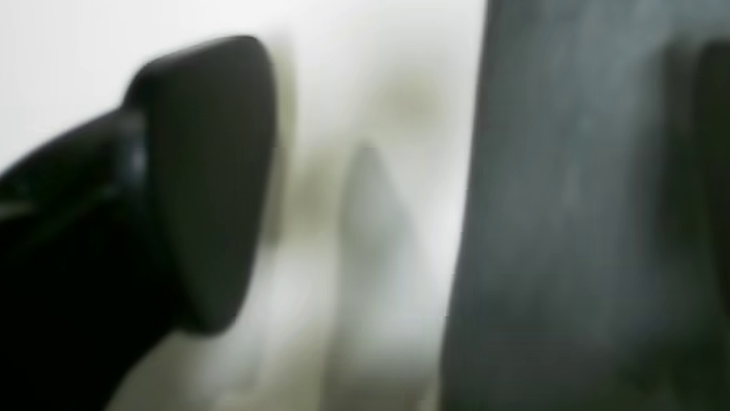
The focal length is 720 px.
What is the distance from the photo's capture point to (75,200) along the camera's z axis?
7.6 centimetres

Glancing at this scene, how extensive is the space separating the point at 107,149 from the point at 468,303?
0.079 meters

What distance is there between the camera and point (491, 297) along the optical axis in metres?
0.138

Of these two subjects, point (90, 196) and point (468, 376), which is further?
point (468, 376)

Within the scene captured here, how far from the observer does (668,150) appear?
4.82 inches

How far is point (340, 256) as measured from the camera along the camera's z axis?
0.473 ft

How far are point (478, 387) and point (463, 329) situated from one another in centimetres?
1.1

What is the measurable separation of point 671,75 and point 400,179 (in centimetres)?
5.5

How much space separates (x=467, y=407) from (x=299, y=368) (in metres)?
0.033

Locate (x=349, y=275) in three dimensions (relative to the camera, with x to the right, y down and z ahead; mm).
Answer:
(-2, 13, 144)

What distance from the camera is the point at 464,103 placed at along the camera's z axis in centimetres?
13.6

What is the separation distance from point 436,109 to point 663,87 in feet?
0.142

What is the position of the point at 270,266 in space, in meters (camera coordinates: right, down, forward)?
(-0.017, 0.011, 0.147)

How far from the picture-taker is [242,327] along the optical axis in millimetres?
149

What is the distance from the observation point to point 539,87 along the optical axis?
0.131m

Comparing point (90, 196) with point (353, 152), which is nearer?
point (90, 196)

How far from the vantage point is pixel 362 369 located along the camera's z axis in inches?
5.70

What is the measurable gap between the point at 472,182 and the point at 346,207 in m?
0.025

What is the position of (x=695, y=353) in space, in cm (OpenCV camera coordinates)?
(6.2, 2.8, 12.9)

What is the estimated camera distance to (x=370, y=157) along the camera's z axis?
0.465 feet
